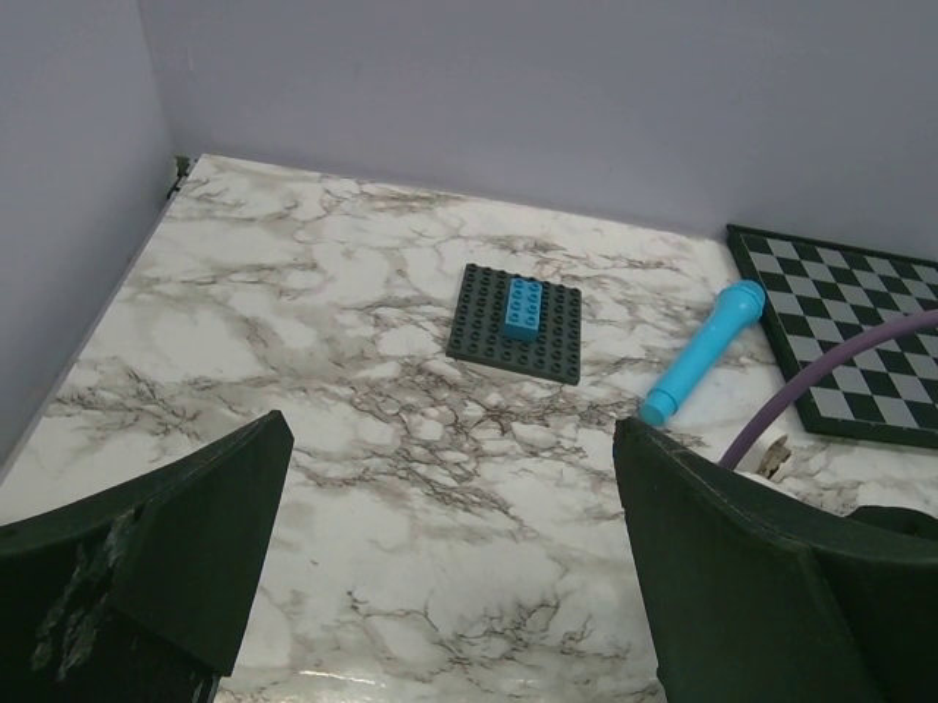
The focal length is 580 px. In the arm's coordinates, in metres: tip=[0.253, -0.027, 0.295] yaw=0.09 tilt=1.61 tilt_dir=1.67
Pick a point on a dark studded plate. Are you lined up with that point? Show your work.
Dark studded plate: at (548, 358)
Spot straight below the gripper: (377, 685)
Gap right in the image ~ 0.131 m
Gap up in the image ~ 0.281 m
Image right, in the arm's axes = (cos(yaw), sin(yaw)) = (cos(0.09), sin(0.09)) = (0.996, 0.090)
Image up, in the arm's axes = (-sin(yaw), cos(yaw)) = (-0.090, 0.996)
Move = gap right * image right + gap up * image up = 0.131 * (0.996, 0.090) + 0.281 * (-0.090, 0.996) = (0.105, 0.292) m
Target = tip + move = (0.253, -0.027) + (0.105, 0.292) = (0.358, 0.265) m
Distance to move = sqrt(0.105**2 + 0.292**2) = 0.310 m
Lined up (within 0.02 m)? 0.310 >= 0.02, so no
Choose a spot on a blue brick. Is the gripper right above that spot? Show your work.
Blue brick: at (522, 314)
Spot straight below the gripper: (377, 685)
Gap right in the image ~ 0.100 m
Gap up in the image ~ 0.312 m
Image right, in the arm's axes = (cos(yaw), sin(yaw)) = (cos(0.09), sin(0.09)) = (0.996, 0.090)
Image up, in the arm's axes = (-sin(yaw), cos(yaw)) = (-0.090, 0.996)
Move = gap right * image right + gap up * image up = 0.100 * (0.996, 0.090) + 0.312 * (-0.090, 0.996) = (0.072, 0.320) m
Target = tip + move = (0.253, -0.027) + (0.072, 0.320) = (0.325, 0.293) m
Distance to move = sqrt(0.072**2 + 0.320**2) = 0.328 m
Lined up (within 0.02 m)? 0.328 >= 0.02, so no
